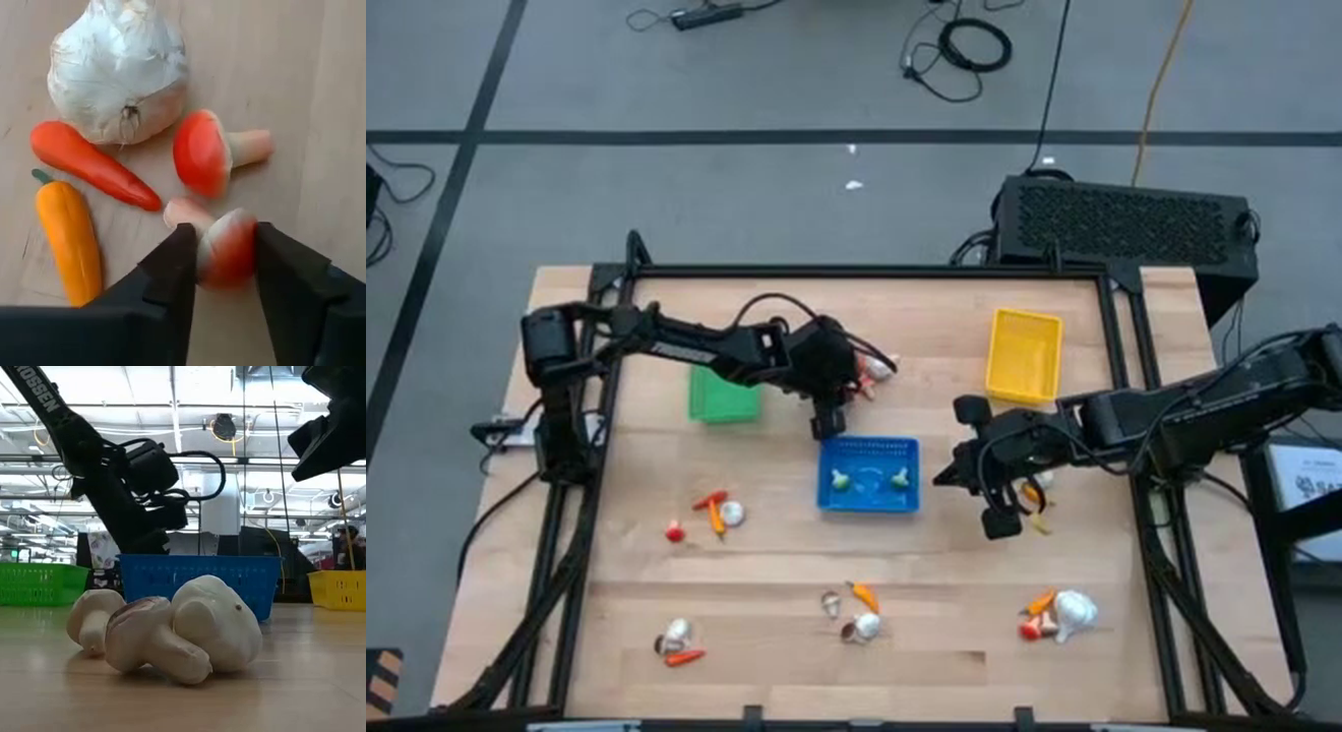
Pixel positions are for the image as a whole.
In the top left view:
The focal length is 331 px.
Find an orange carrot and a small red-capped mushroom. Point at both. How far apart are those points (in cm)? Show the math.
Orange carrot: at (69, 239), depth: about 10.6 cm
Small red-capped mushroom: at (223, 249), depth: about 9.4 cm
Gap across the image: about 4.8 cm
Depth gap = 10.6 - 9.4 = 1.2 cm
Total distance = sqrt(gap across the image^2 + depth gap^2) = sqrt(4.8^2 + 1.2^2) = 4.9 cm
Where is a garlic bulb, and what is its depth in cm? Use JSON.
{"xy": [117, 69], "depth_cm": 9.3}
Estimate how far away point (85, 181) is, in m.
0.12
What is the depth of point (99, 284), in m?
0.11
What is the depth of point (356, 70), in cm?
12.8
